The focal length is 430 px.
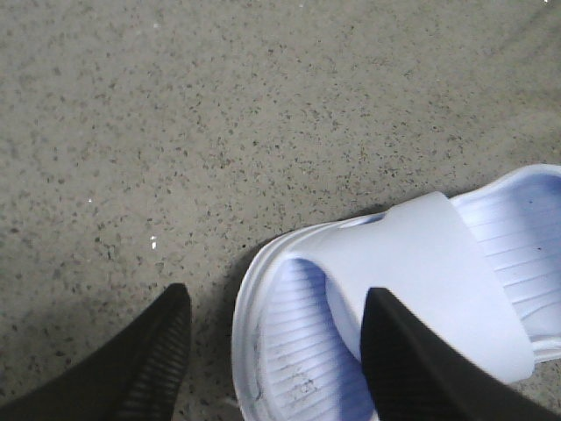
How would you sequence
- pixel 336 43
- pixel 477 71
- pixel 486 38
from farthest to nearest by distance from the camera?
pixel 486 38, pixel 477 71, pixel 336 43

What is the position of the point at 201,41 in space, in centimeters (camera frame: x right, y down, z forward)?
(-5.1, -9.7, 27.7)

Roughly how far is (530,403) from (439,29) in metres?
0.414

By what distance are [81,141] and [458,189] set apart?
250mm

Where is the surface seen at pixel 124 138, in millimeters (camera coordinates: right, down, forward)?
(-80, -28, 223)

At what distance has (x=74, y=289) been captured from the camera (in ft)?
0.591

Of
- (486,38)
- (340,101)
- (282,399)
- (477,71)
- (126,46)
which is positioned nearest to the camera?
(282,399)

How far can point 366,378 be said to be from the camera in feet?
0.359

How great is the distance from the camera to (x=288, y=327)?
0.164 m

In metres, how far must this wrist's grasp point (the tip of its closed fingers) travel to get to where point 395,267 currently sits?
0.085

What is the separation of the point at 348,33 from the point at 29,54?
0.230 m

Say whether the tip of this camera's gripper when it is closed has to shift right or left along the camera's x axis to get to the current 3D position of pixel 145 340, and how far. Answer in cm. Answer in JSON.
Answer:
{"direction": "left", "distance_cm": 2.5}

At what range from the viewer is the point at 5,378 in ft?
0.516

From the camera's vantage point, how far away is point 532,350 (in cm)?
19.8

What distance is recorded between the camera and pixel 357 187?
275 millimetres

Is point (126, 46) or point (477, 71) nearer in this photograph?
point (126, 46)

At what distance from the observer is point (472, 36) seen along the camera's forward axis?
440 mm

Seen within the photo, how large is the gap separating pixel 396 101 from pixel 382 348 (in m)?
0.269

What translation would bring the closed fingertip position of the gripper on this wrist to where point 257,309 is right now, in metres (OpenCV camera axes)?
(-0.009, 0.011, 0.048)

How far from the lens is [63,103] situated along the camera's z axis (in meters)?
0.217

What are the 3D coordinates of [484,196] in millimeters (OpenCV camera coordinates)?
(114, 2, 244)

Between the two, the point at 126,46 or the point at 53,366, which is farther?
the point at 126,46

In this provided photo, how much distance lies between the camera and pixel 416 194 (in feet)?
0.968

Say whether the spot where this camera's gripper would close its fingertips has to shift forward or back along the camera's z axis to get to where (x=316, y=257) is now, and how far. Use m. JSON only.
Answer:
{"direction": "forward", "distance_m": 0.062}

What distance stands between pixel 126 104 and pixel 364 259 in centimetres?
14.8

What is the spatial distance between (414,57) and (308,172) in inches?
7.13

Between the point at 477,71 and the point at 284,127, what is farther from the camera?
the point at 477,71
